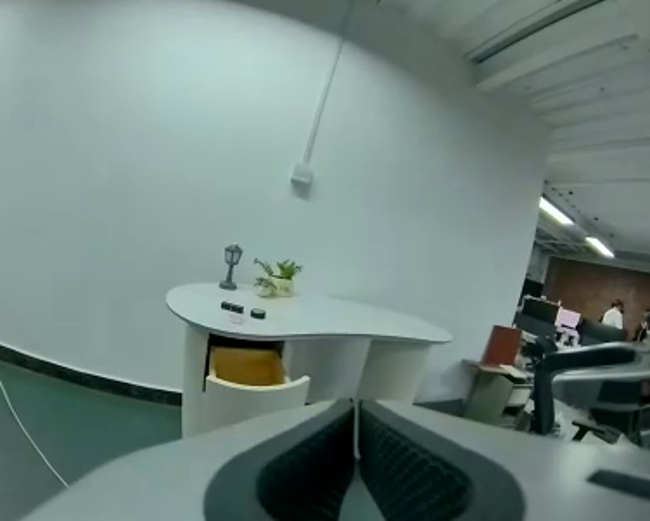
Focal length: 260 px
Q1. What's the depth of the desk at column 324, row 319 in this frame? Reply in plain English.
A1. That's 99.2 centimetres.

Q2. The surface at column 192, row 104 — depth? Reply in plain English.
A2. 114.9 centimetres.

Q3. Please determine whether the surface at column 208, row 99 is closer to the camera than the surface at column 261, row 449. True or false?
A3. False

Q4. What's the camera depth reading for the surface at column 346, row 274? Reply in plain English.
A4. The camera is 144.4 centimetres from the surface at column 346, row 274.

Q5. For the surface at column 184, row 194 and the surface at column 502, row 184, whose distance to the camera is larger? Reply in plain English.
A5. Probably the surface at column 502, row 184.

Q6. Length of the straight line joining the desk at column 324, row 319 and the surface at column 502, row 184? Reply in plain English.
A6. ~171.7 centimetres

